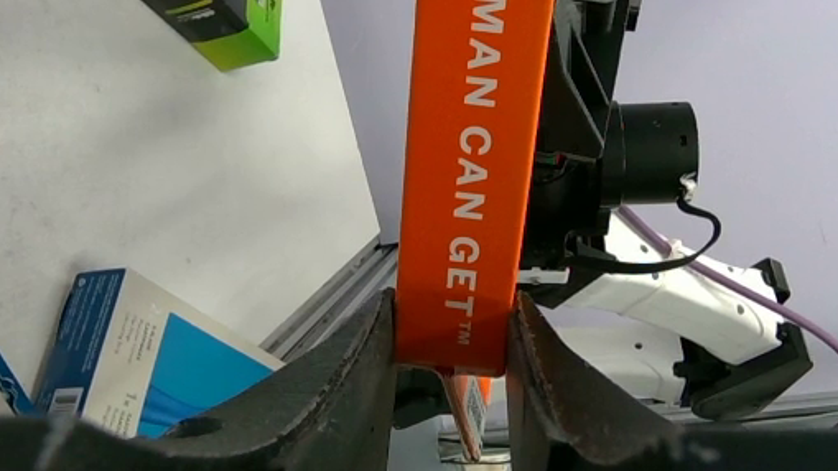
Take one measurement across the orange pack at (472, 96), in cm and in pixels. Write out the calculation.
Real span ~ 2.4 cm
Endpoints: (412, 91), (539, 102)
Span in pixels = sqrt((539 - 412)**2 + (102 - 91)**2) = 127 px
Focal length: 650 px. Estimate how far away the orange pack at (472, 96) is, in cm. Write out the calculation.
Depth = focal length * real span / span in pixels = 650 * 2.4 / 127 = 12.3 cm
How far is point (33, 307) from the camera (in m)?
0.343
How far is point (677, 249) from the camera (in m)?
0.449
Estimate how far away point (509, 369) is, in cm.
9.6
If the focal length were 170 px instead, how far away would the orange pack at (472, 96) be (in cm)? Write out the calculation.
Depth = focal length * real span / span in pixels = 170 * 2.4 / 127 = 3.2 cm
